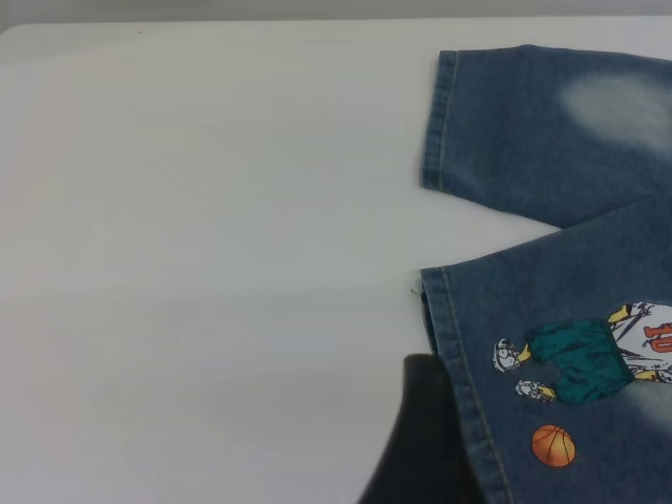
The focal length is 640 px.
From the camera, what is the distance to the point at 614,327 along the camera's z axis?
1.551 feet

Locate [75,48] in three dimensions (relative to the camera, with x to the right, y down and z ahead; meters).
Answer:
(-0.281, -0.222, 0.683)

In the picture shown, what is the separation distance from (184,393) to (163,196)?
0.623 feet

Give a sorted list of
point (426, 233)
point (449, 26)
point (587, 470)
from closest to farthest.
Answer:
point (587, 470) → point (426, 233) → point (449, 26)

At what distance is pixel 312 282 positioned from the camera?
1.662 feet

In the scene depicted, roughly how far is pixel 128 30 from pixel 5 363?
0.40 meters

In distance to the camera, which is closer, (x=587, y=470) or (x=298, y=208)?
(x=587, y=470)

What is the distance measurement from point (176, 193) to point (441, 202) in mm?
231

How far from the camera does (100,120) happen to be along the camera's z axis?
61.9 centimetres

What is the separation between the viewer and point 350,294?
19.68 inches

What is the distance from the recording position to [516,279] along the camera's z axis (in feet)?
1.65

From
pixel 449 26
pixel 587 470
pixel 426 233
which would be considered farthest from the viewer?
pixel 449 26

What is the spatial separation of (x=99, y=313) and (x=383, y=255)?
0.736ft

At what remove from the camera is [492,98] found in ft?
2.06

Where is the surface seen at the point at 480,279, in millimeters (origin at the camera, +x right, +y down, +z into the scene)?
(107, 16, 503)

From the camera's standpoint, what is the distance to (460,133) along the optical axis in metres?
0.60

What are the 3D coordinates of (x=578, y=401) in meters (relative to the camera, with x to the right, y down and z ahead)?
(0.161, 0.097, 0.443)

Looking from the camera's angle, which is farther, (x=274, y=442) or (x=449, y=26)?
(x=449, y=26)

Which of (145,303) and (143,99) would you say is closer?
(145,303)

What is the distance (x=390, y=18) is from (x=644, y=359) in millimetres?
487

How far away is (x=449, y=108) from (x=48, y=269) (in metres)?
0.39

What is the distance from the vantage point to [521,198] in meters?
0.55

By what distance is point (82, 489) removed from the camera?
16.24 inches
